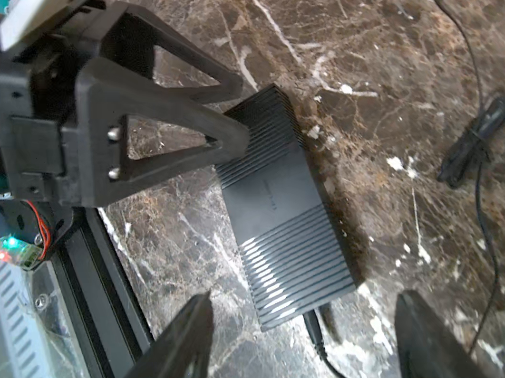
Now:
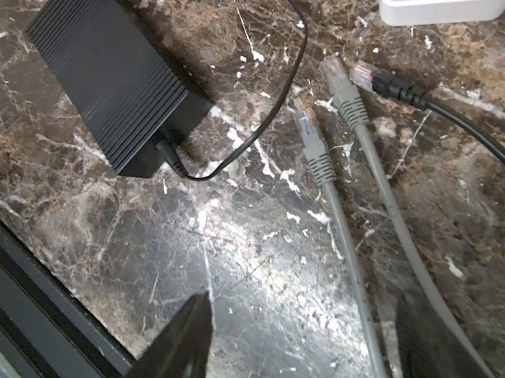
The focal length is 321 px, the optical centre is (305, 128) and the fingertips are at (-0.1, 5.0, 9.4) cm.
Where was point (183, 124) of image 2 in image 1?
[333, 297]
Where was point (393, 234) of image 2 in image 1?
out of view
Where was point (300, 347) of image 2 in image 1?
out of view
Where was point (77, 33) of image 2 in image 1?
[254, 156]
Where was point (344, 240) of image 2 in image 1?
out of view
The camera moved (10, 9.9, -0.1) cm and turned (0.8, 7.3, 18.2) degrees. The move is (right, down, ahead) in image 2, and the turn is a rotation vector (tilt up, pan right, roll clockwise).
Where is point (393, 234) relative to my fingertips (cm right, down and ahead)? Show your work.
In image 1: out of view, so can't triangulate
Depth by eye ≈ 17.3 cm
Right of the camera ≈ 4.7 cm
Down from the camera ≈ 5.4 cm
Offset = (right, down, depth) − fingertips = (4.7, 5.4, 17.3) − (-0.1, 5.0, 9.4) = (4.8, 0.4, 7.9) cm
Between the fingers? no
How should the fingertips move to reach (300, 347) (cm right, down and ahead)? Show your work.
In image 1: out of view, so can't triangulate
Depth by eye ≈ 17.5 cm
Right of the camera ≈ -0.3 cm
Down from the camera ≈ 11.2 cm
Offset = (right, down, depth) − fingertips = (-0.3, 11.2, 17.5) − (-0.1, 5.0, 9.4) = (-0.2, 6.2, 8.1) cm
Between the fingers? no
